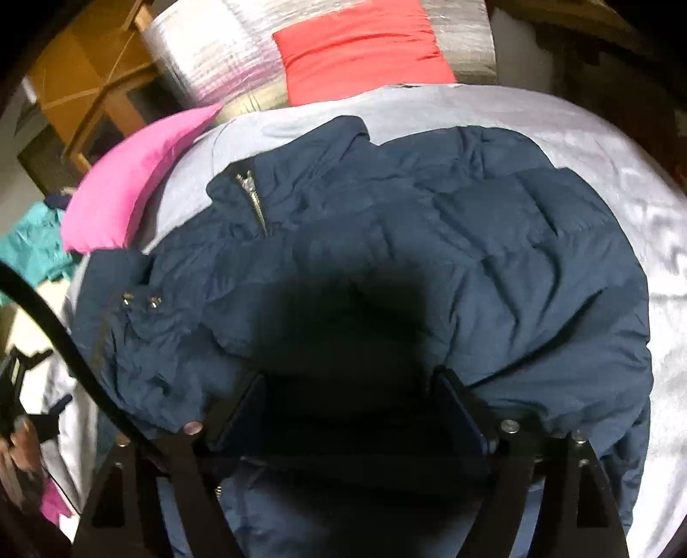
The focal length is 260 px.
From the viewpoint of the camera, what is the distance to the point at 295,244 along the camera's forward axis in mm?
185

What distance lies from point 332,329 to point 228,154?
41.2 cm

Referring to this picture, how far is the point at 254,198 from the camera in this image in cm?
21.3

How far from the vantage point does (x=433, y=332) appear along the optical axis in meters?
0.12

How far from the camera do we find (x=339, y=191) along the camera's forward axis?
19.2cm

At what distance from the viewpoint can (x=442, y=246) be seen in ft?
0.43

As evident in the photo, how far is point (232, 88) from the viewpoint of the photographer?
0.59m

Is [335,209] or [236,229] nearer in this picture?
[335,209]

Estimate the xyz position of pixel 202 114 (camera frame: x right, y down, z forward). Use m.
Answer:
(-0.297, -0.382, 0.380)

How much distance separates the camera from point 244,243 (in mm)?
220

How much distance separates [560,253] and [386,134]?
10.07 inches

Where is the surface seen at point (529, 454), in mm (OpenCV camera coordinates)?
(51, 43, 51)

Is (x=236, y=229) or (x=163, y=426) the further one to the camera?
(x=236, y=229)

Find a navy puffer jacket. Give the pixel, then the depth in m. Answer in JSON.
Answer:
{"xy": [493, 240], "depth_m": 0.120}

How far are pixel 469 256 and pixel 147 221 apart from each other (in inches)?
21.95

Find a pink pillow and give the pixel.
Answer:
[125,189]

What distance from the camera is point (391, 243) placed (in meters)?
0.14

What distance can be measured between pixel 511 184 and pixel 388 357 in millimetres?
128

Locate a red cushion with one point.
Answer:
(365, 47)

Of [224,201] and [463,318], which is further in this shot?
[224,201]
